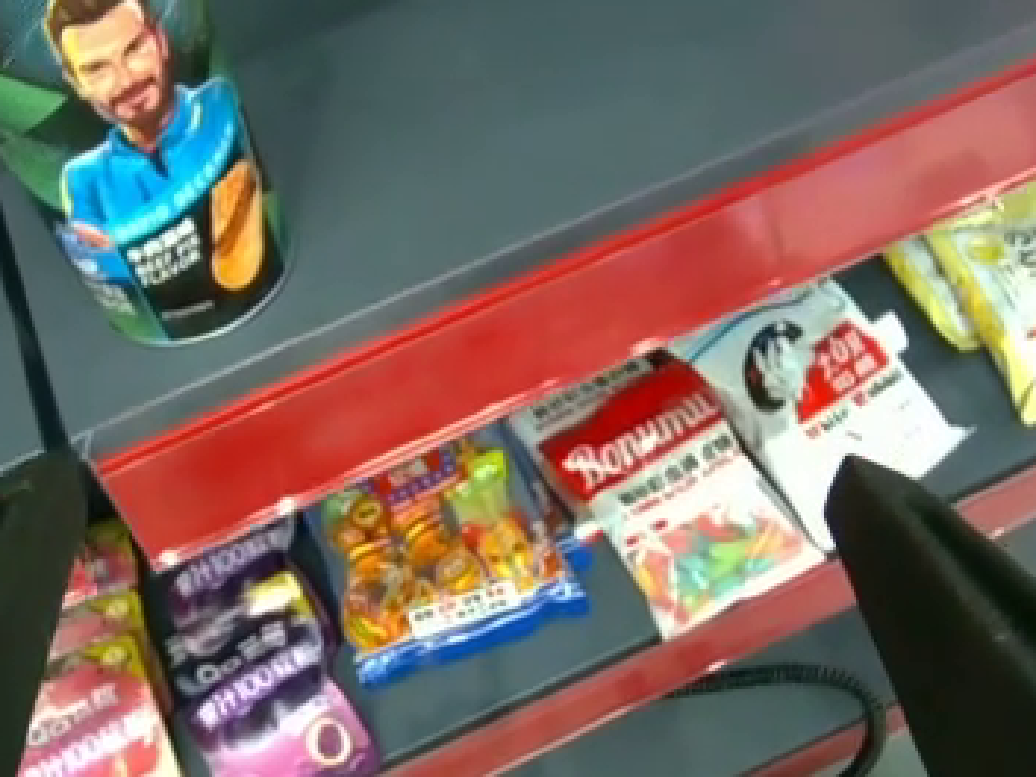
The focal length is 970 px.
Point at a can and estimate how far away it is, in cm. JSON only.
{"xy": [80, 60], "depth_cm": 21.3}
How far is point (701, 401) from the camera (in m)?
0.672
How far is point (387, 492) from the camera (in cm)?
68.9
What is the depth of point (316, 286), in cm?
29.3
